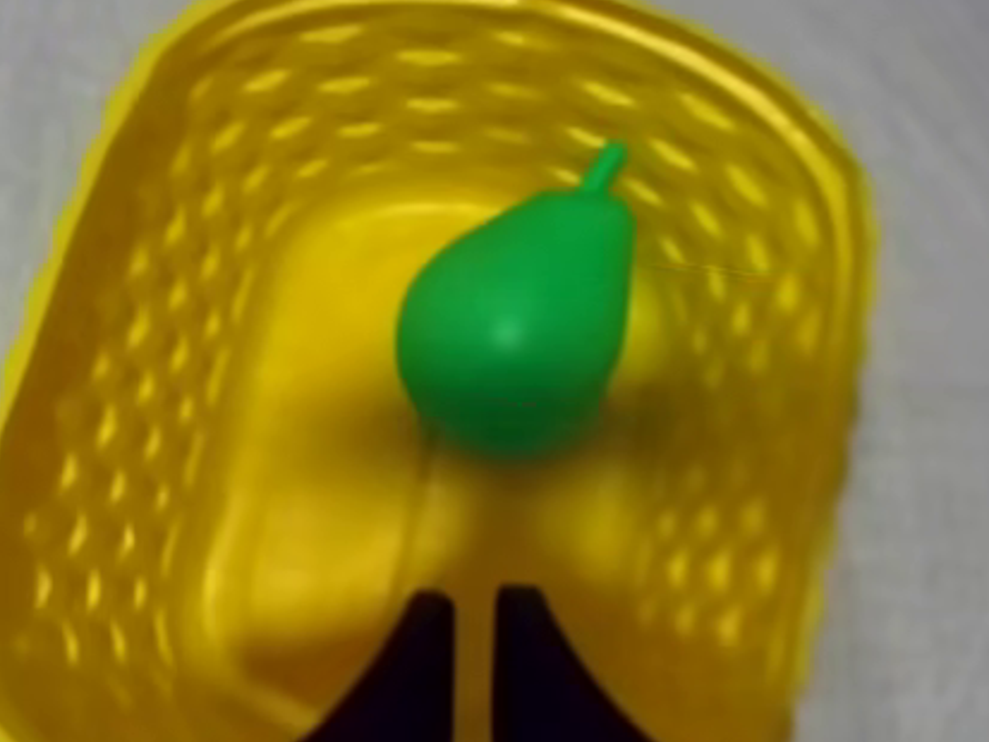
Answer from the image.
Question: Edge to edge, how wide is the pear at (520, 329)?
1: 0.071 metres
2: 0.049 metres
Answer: 1: 0.071 metres

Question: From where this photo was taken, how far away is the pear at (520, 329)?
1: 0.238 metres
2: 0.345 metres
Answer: 1: 0.238 metres

